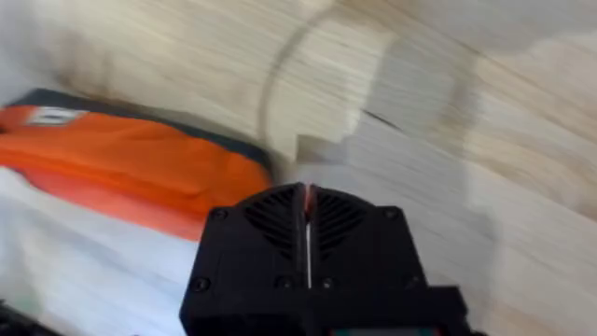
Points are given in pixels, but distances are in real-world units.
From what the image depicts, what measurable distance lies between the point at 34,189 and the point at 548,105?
1.428 feet

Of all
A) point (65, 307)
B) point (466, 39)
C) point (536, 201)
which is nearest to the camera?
point (466, 39)

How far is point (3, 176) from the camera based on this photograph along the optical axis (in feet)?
1.084

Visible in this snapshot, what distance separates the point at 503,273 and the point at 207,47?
283 mm

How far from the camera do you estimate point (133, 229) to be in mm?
320

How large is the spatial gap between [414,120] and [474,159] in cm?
5.0

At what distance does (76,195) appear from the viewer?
24.4 cm

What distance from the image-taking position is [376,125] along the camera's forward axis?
24.6 centimetres

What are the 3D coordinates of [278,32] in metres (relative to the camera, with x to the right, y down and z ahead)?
(-0.017, -0.092, 0.239)

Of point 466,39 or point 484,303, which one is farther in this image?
point 484,303

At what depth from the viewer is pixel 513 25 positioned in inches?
8.29

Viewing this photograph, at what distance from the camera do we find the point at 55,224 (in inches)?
13.28

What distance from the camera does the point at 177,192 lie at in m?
0.222

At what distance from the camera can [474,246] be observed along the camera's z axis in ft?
0.857

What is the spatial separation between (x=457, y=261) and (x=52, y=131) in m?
0.312

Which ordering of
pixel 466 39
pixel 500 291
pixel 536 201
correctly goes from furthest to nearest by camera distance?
pixel 500 291 > pixel 536 201 > pixel 466 39

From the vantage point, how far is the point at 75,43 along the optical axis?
271 mm

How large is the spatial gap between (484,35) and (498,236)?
145 millimetres

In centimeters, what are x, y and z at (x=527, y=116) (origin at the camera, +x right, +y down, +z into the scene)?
(14.8, -3.1, 22.5)

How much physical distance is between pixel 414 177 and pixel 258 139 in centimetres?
12.2

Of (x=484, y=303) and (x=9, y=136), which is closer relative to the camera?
(x=9, y=136)

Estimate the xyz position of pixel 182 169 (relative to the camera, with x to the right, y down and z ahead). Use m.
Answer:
(-0.080, 0.004, 0.229)

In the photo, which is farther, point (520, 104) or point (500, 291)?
point (500, 291)
